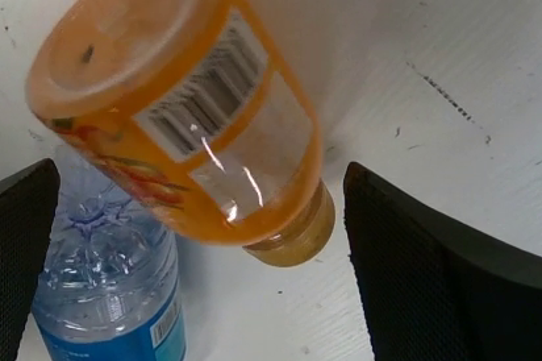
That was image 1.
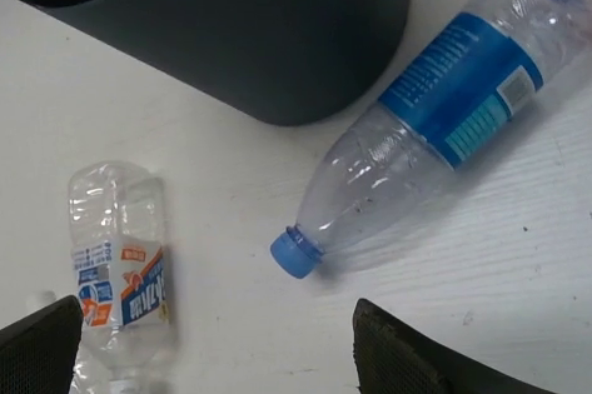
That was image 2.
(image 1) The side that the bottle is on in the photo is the left.
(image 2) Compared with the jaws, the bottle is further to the right in the image.
